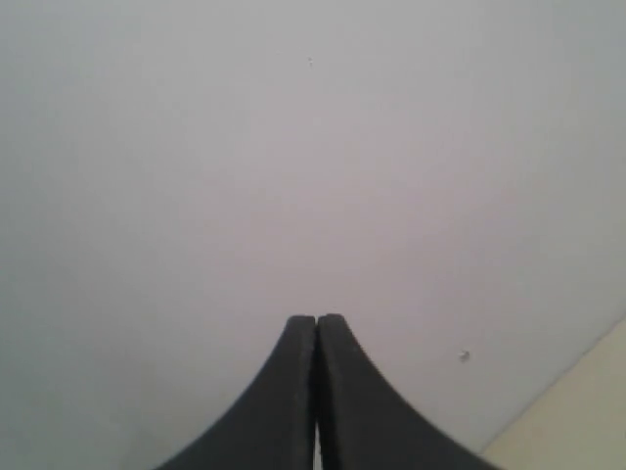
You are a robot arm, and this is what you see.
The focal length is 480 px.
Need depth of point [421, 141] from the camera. Maybe 25.5 in.
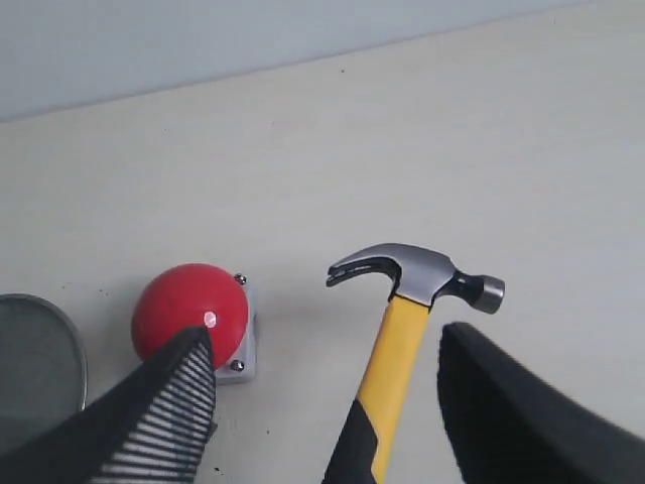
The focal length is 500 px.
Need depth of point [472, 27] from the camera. Maybe 19.8 in.
